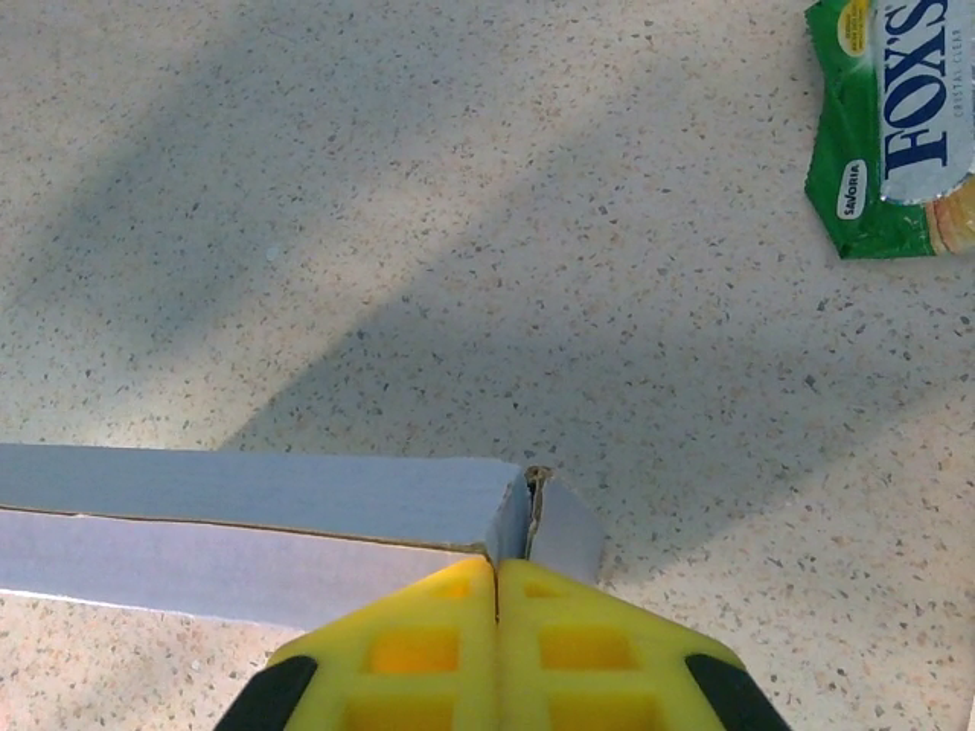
Would you be wrong to say the green packet at (891, 181) is in neither the centre nor the right of the picture? Yes.
If you stood beside the camera facing the same way as the lens, which side is the green packet at (891, 181) on, left or right? Right.
